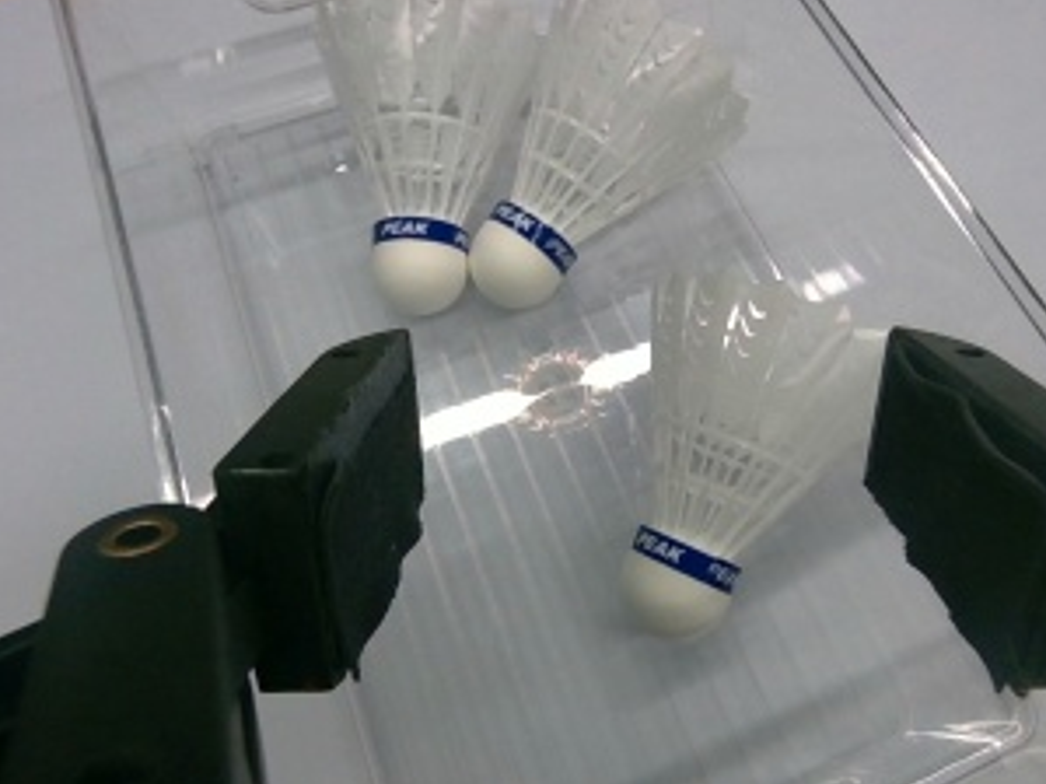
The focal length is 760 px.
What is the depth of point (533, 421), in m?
0.207
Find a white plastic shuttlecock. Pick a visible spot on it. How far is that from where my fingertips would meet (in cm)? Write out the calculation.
Where the fingertips would meet: pixel (663, 427), depth: about 11.2 cm
White plastic shuttlecock: pixel (757, 369), depth: about 15.8 cm
Ahead = object depth - fingertip depth = 15.8 - 11.2 = 4.6 cm
Right of the fingertips: about 2.4 cm
Down from the fingertips: about -1.1 cm
Total distance = sqrt(ahead^2 + right^2 + down^2) = sqrt(4.6^2 + 2.4^2 + (-1.1)^2) = 5.3 cm
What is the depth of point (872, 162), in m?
0.246
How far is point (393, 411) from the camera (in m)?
0.096
